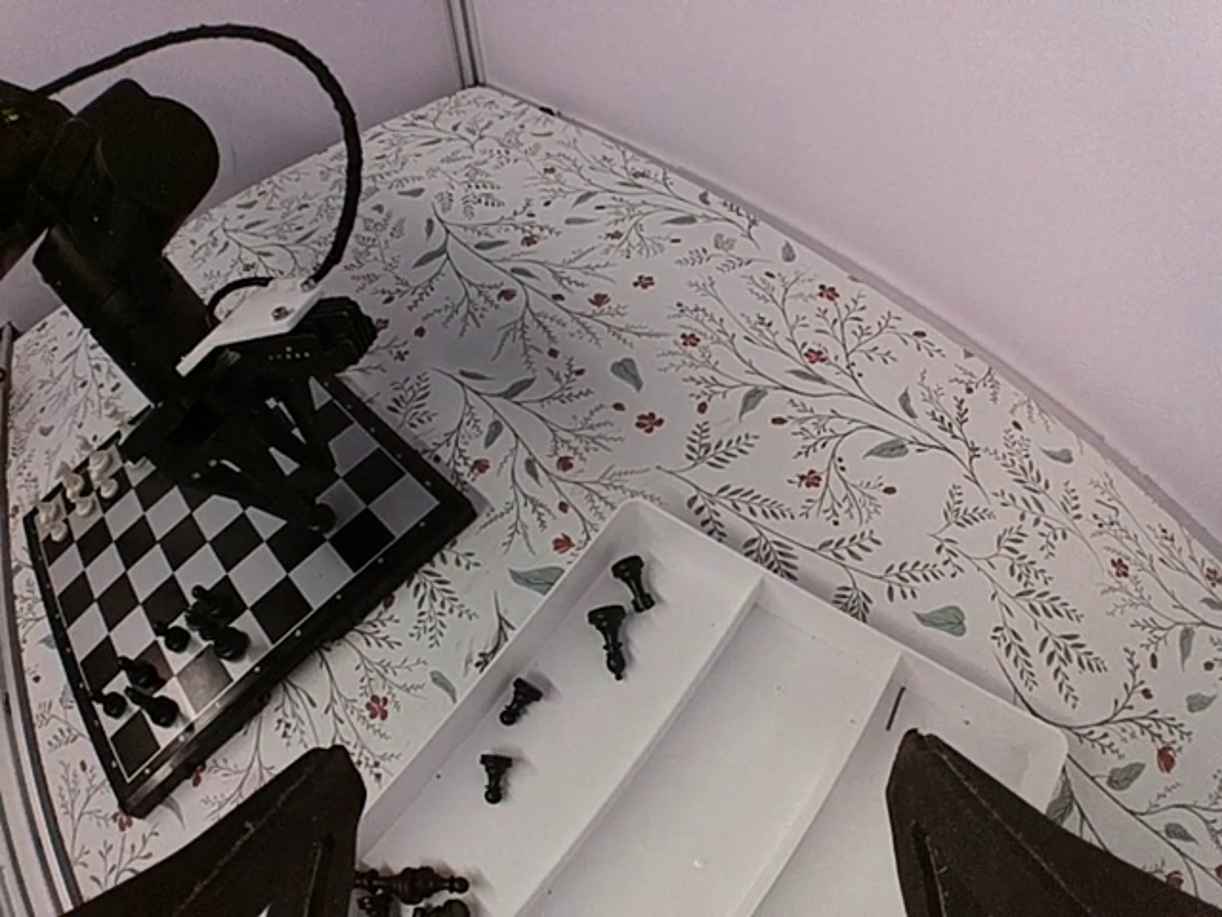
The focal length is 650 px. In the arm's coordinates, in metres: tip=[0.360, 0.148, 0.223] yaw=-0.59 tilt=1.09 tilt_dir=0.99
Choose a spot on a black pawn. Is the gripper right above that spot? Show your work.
Black pawn: pixel (604, 619)
Going straight down, the gripper lands at: (637, 848)
Error right in the picture: about -0.014 m
Error up in the picture: about 0.114 m
Picture right, in the arm's axes = (cos(yaw), sin(yaw)) = (cos(-0.59), sin(-0.59)) = (0.831, -0.556)
Picture up, in the arm's axes = (-sin(yaw), cos(yaw)) = (0.556, 0.831)
Move = error right * picture right + error up * picture up = -0.014 * (0.831, -0.556) + 0.114 * (0.556, 0.831) = (0.052, 0.103) m
Goal = tip + move = (0.360, 0.148) + (0.052, 0.103) = (0.412, 0.251) m
Distance to move = sqrt(0.052^2 + 0.103^2) = 0.115 m
Lined up (within 0.02 m)? 0.115 >= 0.02, so no
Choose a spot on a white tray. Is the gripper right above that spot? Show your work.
White tray: pixel (701, 784)
Going straight down, the gripper lands at: (637, 848)
Error right in the picture: about 0.031 m
Error up in the picture: about 0.031 m
Picture right, in the arm's axes = (cos(yaw), sin(yaw)) = (cos(-0.59), sin(-0.59)) = (0.831, -0.556)
Picture up, in the arm's axes = (-sin(yaw), cos(yaw)) = (0.556, 0.831)
Move = error right * picture right + error up * picture up = 0.031 * (0.831, -0.556) + 0.031 * (0.556, 0.831) = (0.043, 0.009) m
Goal = tip + move = (0.360, 0.148) + (0.043, 0.009) = (0.403, 0.157) m
Distance to move = sqrt(0.043^2 + 0.009^2) = 0.044 m
Lined up (within 0.02 m)? 0.044 >= 0.02, so no
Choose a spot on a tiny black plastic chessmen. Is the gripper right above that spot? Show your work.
Tiny black plastic chessmen: pixel (527, 696)
Going straight down, the gripper lands at: (637, 848)
Error right in the picture: about -0.051 m
Error up in the picture: about 0.075 m
Picture right, in the arm's axes = (cos(yaw), sin(yaw)) = (cos(-0.59), sin(-0.59)) = (0.831, -0.556)
Picture up, in the arm's axes = (-sin(yaw), cos(yaw)) = (0.556, 0.831)
Move = error right * picture right + error up * picture up = -0.051 * (0.831, -0.556) + 0.075 * (0.556, 0.831) = (-0.001, 0.091) m
Goal = tip + move = (0.360, 0.148) + (-0.001, 0.091) = (0.359, 0.239) m
Distance to move = sqrt((-0.001)^2 + 0.091^2) = 0.091 m
Lined up (within 0.02 m)? 0.091 >= 0.02, so no
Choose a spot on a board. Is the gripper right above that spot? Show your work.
Board: pixel (125, 572)
Going straight down, the gripper lands at: (637, 848)
Error right in the picture: about -0.332 m
Error up in the picture: about 0.136 m
Picture right, in the arm's axes = (cos(yaw), sin(yaw)) = (cos(-0.59), sin(-0.59)) = (0.831, -0.556)
Picture up, in the arm's axes = (-sin(yaw), cos(yaw)) = (0.556, 0.831)
Move = error right * picture right + error up * picture up = -0.332 * (0.831, -0.556) + 0.136 * (0.556, 0.831) = (-0.200, 0.298) m
Goal = tip + move = (0.360, 0.148) + (-0.200, 0.298) = (0.160, 0.446) m
Distance to move = sqrt((-0.200)^2 + 0.298^2) = 0.359 m
Lined up (within 0.02 m)? 0.359 >= 0.02, so no
